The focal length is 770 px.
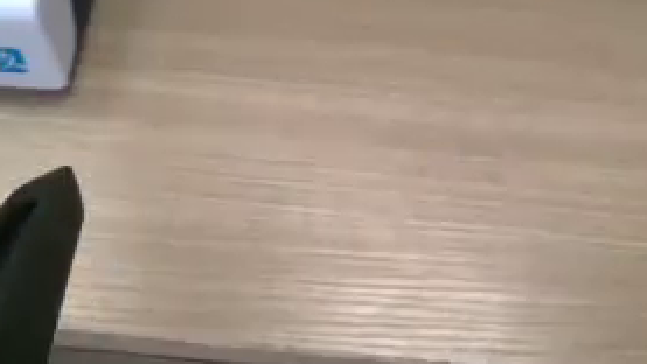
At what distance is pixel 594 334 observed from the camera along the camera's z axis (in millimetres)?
337

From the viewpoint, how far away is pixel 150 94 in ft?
1.253

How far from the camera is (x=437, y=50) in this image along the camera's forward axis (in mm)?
400

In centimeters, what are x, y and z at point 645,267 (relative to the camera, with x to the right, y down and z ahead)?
(14.8, 3.9, 35.3)

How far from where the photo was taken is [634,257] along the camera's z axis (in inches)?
13.95

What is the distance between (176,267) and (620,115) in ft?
0.756

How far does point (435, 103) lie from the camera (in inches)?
15.23

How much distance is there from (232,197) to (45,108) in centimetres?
10.5

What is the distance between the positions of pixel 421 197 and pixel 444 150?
1.11 inches

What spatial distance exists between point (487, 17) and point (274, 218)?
0.160 metres

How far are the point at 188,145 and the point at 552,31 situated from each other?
198 millimetres

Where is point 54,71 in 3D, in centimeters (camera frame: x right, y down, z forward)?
(-12.9, -5.3, 37.1)

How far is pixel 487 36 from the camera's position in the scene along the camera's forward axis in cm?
40.6

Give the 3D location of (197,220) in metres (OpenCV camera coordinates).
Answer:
(-0.058, 0.018, 0.353)

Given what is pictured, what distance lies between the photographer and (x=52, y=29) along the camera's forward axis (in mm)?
360

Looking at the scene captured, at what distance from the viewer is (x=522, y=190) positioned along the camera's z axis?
36.8cm

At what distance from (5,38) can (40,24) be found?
17mm

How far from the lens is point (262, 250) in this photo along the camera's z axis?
1.141 ft
